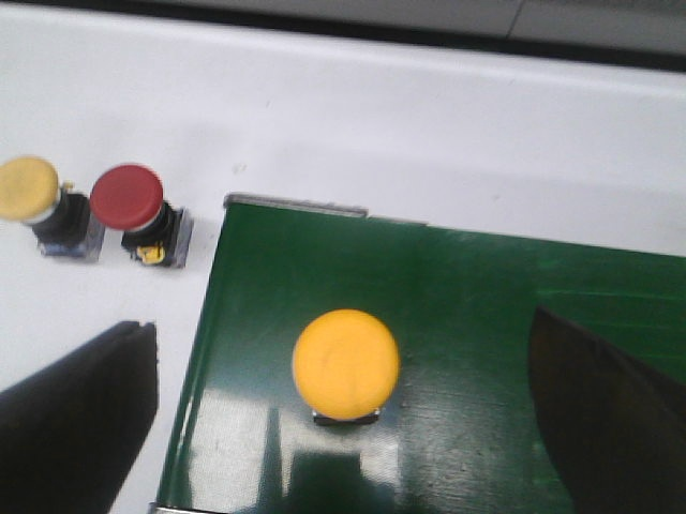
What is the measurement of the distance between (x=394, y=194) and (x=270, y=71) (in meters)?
0.138

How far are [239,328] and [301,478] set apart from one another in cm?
7.5

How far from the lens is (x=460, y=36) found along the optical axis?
405 millimetres

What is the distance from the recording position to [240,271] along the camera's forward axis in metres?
0.272

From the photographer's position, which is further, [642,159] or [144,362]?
[642,159]

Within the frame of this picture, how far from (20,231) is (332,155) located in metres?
0.215

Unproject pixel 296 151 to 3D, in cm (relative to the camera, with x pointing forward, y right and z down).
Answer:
(37.5, -3.4, -5.9)

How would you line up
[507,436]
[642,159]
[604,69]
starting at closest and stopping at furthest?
[507,436] < [642,159] < [604,69]

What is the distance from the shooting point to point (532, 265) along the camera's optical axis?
0.890ft

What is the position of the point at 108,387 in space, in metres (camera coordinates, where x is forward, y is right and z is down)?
(0.081, -0.036, 0.023)

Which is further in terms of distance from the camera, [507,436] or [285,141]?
[285,141]

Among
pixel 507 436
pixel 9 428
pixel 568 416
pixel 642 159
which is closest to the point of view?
pixel 9 428

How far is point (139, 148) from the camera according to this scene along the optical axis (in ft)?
1.239

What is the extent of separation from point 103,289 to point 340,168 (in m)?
0.175

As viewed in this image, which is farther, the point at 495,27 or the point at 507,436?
the point at 495,27

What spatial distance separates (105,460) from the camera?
7.9 centimetres

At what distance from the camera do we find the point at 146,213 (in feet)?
0.916

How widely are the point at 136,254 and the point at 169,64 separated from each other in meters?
0.163

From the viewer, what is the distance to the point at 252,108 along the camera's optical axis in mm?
389

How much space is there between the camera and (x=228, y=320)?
26.3cm

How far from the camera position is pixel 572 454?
3.33 inches

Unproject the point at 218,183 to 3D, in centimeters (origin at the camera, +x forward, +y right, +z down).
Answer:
(36.7, -8.8, -3.5)
